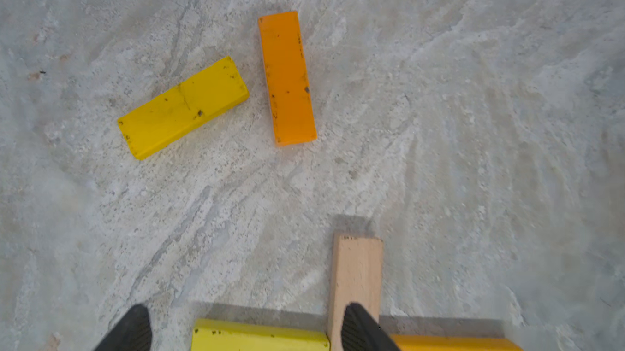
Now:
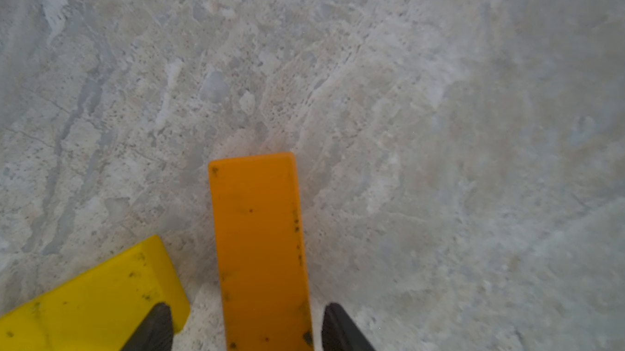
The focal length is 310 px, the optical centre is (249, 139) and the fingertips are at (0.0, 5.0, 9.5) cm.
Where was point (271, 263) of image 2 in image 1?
[288, 58]
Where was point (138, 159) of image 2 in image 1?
[219, 27]
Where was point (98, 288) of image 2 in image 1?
[209, 74]
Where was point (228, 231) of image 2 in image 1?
[268, 46]
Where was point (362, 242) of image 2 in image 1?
[330, 59]
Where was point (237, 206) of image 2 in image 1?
[272, 34]
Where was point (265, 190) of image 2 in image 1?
[284, 26]
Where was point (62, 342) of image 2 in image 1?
[192, 101]
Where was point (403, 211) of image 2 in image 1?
[349, 43]
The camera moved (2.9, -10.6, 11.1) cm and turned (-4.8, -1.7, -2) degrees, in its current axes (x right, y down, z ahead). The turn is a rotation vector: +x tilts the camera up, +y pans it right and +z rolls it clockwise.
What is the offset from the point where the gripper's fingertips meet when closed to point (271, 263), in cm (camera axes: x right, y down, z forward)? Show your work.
Match in image 1: (288, 58)
Lens distortion: small, but non-square pixels can throw off triangulation
Depth ≈ 9.8 cm
Right of the camera ≈ 0.7 cm
Down from the camera ≈ 3.7 cm
Offset = (right, down, depth) - fingertips = (0.7, 3.7, 9.8) - (0.0, 5.0, 9.5) = (0.7, -1.3, 0.3) cm
Between the fingers? maybe
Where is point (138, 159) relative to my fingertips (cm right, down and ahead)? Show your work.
Match in image 1: (219, 27)
Lens distortion: small, but non-square pixels can throw off triangulation
Depth ≈ 11.5 cm
Right of the camera = (x - centre x) * depth / focal length = (138 - 249) * 11.5 / 310 = -4.1 cm
Down from the camera = (y - centre y) * depth / focal length = (159 - 139) * 11.5 / 310 = 0.7 cm
Offset = (right, down, depth) - fingertips = (-4.1, 0.7, 11.5) - (0.0, 5.0, 9.5) = (-4.1, -4.3, 2.0) cm
Between the fingers? no
